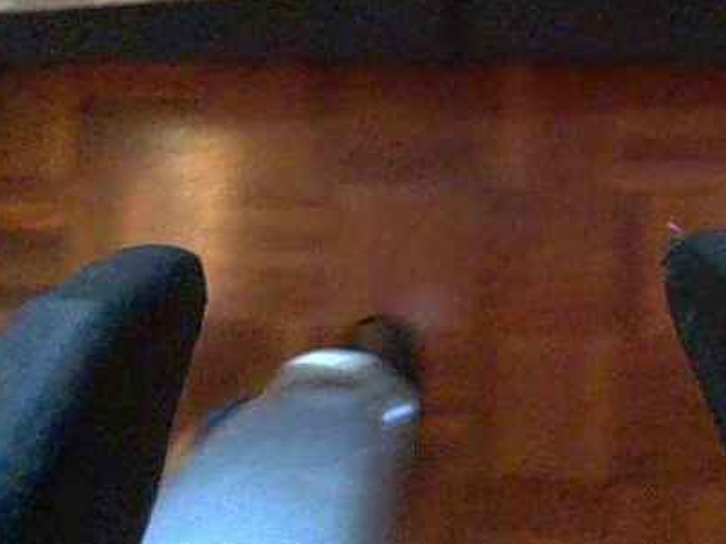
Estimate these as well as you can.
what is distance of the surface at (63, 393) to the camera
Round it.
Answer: 3 inches.
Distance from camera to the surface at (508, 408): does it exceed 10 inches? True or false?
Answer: True.
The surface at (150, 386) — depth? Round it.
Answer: 3 inches.
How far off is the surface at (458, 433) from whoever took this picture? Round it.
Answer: 26 inches.
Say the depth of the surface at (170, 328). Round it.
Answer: 4 inches.
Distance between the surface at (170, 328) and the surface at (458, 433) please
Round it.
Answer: 24 inches.
